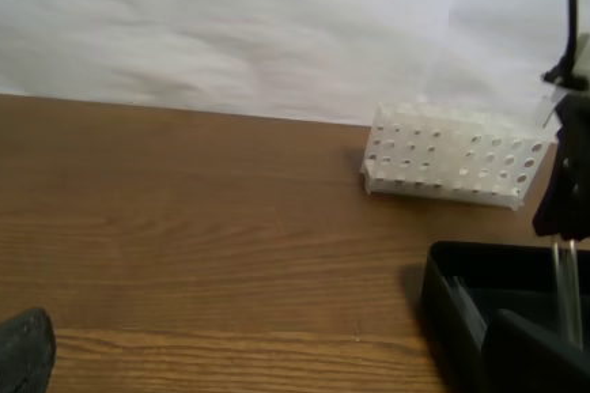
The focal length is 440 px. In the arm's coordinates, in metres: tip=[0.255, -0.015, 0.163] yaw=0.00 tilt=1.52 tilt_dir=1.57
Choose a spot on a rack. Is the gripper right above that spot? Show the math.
Rack: pixel (458, 155)
Spot straight below the gripper: below the picture
Error right in the picture ≈ 0.213 m
Error up in the picture ≈ 0.365 m
Picture right, in the arm's axes = (cos(yaw), sin(yaw)) = (cos(0.00), sin(0.00)) = (1.000, 0.000)
Picture up, in the arm's axes = (-sin(yaw), cos(yaw)) = (0.000, 1.000)
Move = error right × picture right + error up × picture up = 0.213 × (1.000, 0.000) + 0.365 × (0.000, 1.000) = (0.213, 0.365) m
Goal = tip + move = (0.255, -0.015) + (0.213, 0.365) = (0.468, 0.350) m
Length of the move = √(0.213² + 0.365²) = 0.423 m
Lined up (within 0.02 m)? 0.423 ≥ 0.02, so no
